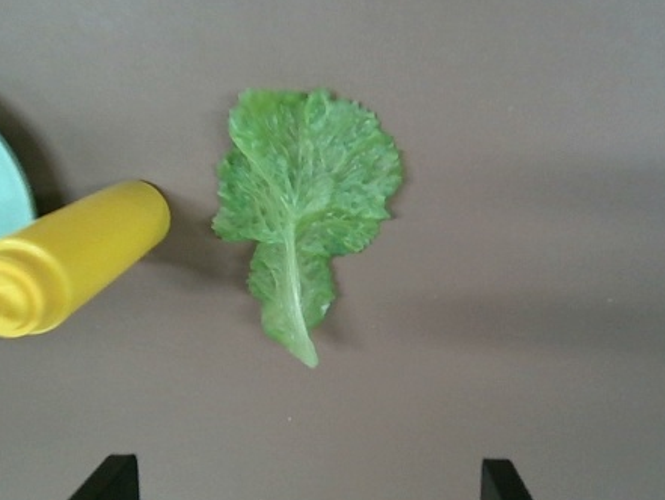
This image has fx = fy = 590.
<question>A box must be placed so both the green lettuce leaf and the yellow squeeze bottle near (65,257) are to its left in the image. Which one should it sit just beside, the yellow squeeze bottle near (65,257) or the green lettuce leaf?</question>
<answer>the green lettuce leaf</answer>
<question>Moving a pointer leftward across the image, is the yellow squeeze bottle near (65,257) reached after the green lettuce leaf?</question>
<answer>yes</answer>
